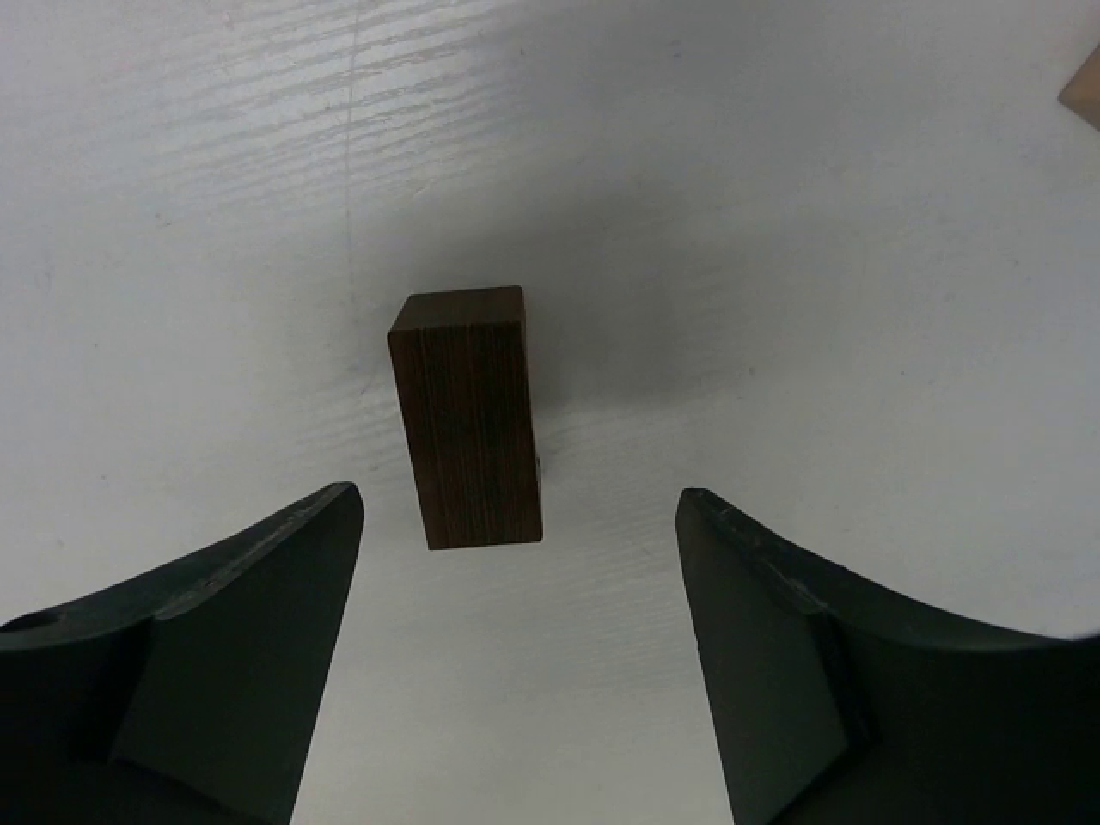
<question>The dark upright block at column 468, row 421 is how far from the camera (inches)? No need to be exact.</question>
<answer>6 in</answer>
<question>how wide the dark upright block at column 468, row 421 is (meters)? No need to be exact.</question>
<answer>0.03 m</answer>
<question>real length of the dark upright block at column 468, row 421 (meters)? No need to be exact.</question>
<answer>0.06 m</answer>
